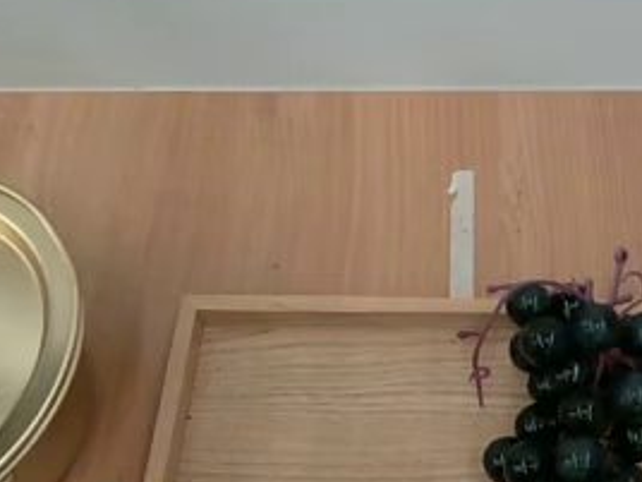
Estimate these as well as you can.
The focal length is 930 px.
The point at (247, 250) vs the point at (552, 468): is the first one nearer the camera?
1) No 2) Yes
1)
I'm wondering how far the point at (247, 250) is from the point at (94, 125).
1) 12.7 centimeters 2) 22.2 centimeters 3) 7.3 centimeters
1)
dist the point at (61, 375) to the point at (552, 468)?
1) 10.2 centimeters 2) 19.5 centimeters
2)
Measure how far the point at (461, 173) and the point at (470, 425) are from each other.
1) 7.2 centimeters 2) 14.8 centimeters
2)
Which has the larger depth value, the point at (61, 375) or the point at (525, 17)?
1) the point at (525, 17) 2) the point at (61, 375)
1)
